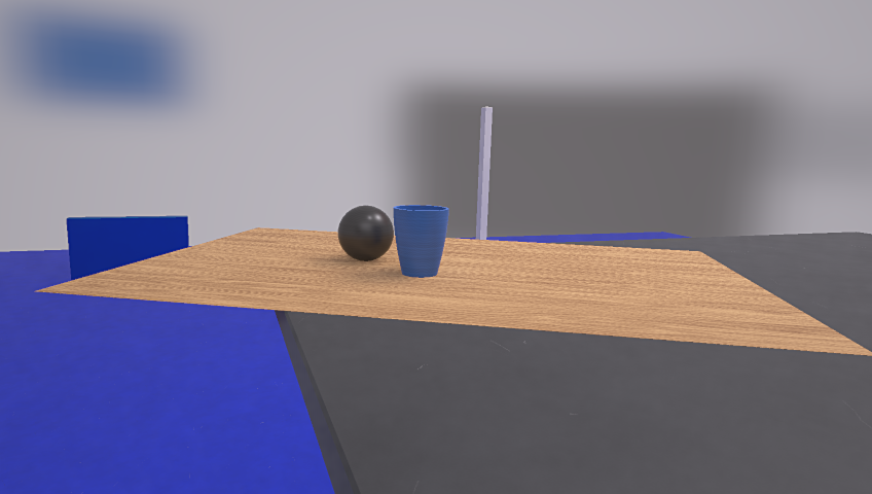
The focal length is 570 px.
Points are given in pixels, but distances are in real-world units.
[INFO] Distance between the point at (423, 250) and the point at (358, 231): 3.7 in
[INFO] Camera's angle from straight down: 80°
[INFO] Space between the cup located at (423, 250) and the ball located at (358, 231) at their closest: 1.2 in
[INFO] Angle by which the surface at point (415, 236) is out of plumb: 7°
